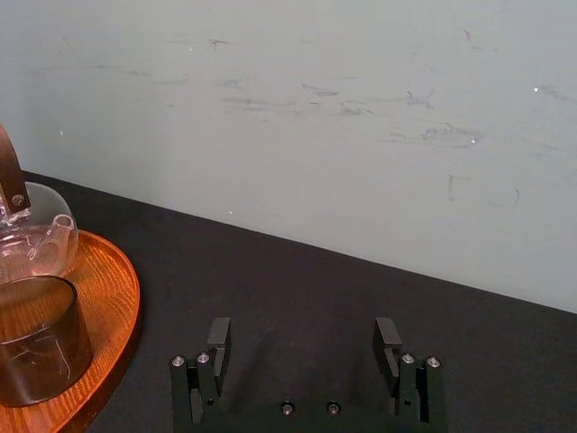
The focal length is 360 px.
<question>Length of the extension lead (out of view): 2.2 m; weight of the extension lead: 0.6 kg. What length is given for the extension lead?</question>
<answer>The extension lead's length is given as 2.2 m.</answer>
<question>Work out whether the point at column 181, row 403 or the tray at column 109, row 299 is the more distant one.</question>
<answer>tray at column 109, row 299</answer>
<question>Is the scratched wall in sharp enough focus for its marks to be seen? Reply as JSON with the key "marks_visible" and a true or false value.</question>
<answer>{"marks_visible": true}</answer>
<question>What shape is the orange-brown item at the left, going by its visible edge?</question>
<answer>Round, with a curved rim</answer>
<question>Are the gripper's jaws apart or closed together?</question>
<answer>The gripper's jaws are apart.</answer>
